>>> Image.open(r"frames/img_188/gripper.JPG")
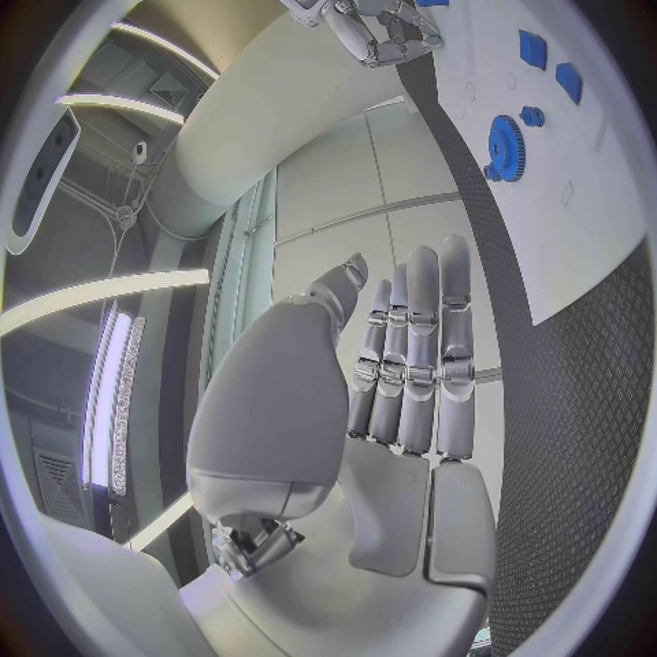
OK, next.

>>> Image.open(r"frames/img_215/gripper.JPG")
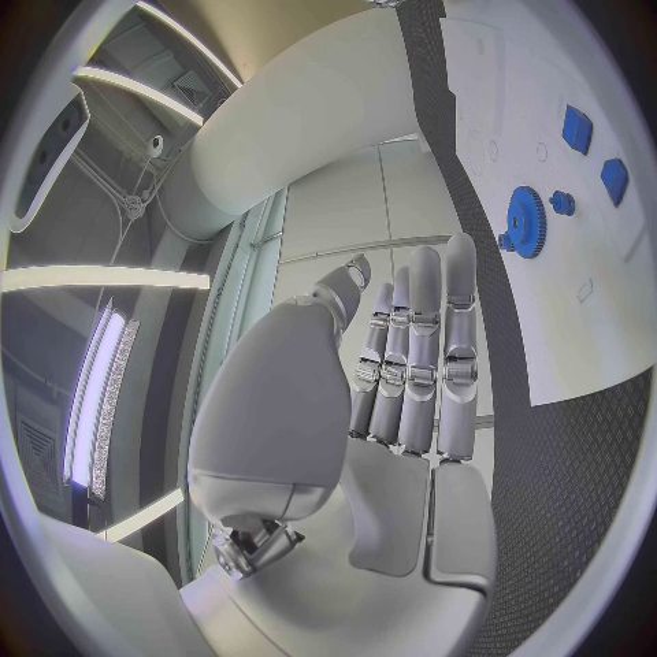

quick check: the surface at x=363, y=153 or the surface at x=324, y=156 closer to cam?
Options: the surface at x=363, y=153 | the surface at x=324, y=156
the surface at x=324, y=156
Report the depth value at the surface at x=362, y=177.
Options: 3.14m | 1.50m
1.50m
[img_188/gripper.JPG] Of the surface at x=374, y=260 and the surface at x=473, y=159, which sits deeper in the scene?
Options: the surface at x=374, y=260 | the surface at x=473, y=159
the surface at x=374, y=260
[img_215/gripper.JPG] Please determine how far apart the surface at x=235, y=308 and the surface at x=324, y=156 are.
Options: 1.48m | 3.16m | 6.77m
1.48m
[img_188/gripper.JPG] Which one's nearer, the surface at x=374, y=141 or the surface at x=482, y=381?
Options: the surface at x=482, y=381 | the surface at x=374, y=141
the surface at x=482, y=381
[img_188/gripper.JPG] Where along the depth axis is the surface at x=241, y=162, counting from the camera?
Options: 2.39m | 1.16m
1.16m
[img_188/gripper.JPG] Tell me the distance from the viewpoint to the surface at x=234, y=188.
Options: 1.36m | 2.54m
1.36m
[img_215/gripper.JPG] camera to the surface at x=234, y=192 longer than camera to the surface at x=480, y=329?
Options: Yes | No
Yes
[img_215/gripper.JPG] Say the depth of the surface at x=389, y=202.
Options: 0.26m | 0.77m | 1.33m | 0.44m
1.33m
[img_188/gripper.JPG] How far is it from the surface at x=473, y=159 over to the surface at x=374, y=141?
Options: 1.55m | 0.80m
1.55m
